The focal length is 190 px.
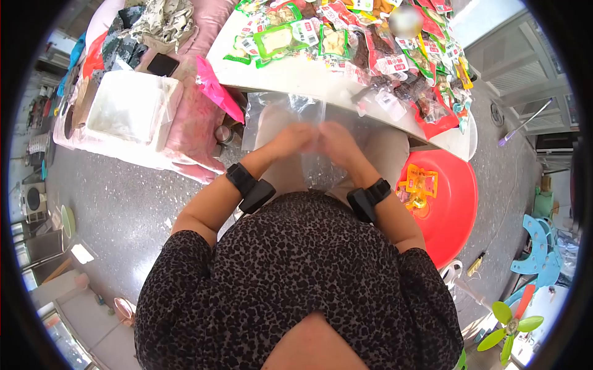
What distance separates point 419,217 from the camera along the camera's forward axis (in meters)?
0.889

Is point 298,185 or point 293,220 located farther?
point 298,185

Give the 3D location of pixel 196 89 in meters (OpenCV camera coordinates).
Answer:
(-0.306, -0.292, 0.458)

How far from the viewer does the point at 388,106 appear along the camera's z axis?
37.1 cm

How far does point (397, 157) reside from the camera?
0.422m

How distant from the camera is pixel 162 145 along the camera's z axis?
42.0cm

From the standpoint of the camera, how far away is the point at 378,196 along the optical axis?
0.342m

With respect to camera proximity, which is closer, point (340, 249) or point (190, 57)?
point (340, 249)

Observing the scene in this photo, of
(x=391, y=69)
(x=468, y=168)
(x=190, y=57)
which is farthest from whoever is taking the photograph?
(x=468, y=168)

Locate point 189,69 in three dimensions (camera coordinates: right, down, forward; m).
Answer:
(-0.327, -0.352, 0.422)

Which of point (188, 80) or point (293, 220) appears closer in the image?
point (293, 220)

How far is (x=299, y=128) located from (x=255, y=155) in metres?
0.101

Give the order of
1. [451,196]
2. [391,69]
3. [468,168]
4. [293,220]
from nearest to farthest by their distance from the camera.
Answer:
1. [293,220]
2. [391,69]
3. [468,168]
4. [451,196]

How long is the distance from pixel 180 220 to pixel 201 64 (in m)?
0.391

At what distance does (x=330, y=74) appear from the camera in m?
0.374

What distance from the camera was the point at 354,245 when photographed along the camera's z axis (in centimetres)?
21.8

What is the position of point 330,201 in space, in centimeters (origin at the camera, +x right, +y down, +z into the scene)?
(7.1, 3.6, 40.8)

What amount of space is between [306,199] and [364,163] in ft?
0.467

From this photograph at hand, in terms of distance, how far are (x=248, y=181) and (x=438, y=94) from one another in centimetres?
52.9

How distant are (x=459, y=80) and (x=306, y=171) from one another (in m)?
0.738

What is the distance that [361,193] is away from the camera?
1.101ft

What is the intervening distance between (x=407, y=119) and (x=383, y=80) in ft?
0.358

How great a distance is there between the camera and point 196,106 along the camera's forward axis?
0.485 meters
